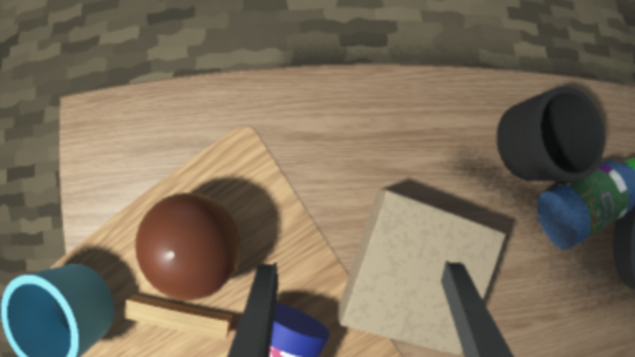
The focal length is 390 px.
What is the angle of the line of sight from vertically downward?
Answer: approx. 3 deg
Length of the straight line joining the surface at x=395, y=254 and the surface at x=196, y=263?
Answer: approx. 0.120 m
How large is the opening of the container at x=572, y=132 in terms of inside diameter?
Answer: approx. 0.056 m
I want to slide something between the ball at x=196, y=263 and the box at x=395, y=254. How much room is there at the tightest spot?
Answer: approx. 0.073 m
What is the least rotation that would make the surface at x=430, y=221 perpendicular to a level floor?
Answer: approx. 90 deg
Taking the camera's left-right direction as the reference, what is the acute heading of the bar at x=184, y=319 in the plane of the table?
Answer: approx. 10 deg
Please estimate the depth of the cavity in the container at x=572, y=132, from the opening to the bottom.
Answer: approx. 0.053 m
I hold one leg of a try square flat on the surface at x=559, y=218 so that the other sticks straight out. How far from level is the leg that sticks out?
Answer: approx. 0 deg
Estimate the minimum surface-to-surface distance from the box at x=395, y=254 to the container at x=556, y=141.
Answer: approx. 0.049 m
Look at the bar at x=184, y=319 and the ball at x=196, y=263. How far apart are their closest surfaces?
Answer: approx. 0.019 m
